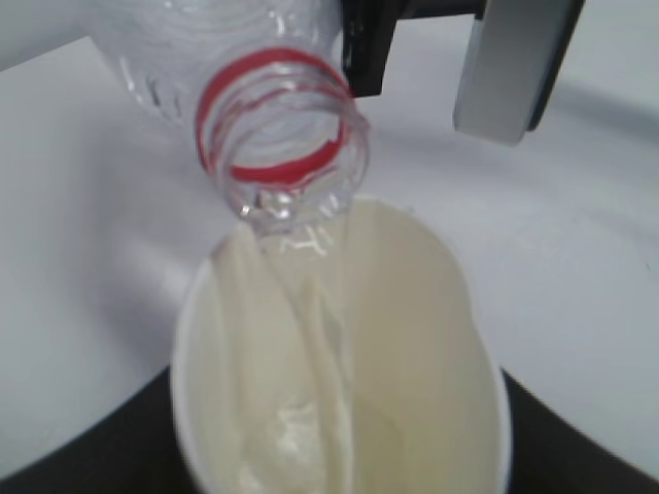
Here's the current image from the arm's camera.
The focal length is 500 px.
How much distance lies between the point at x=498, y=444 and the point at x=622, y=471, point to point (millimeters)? 21 millimeters.
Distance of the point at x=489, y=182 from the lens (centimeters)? 33.3 centimeters.
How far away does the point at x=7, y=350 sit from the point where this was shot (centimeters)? 22.5 centimeters.
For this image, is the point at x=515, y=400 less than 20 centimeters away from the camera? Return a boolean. True
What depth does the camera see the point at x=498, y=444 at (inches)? 3.5 inches.
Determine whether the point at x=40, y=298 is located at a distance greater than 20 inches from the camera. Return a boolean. False
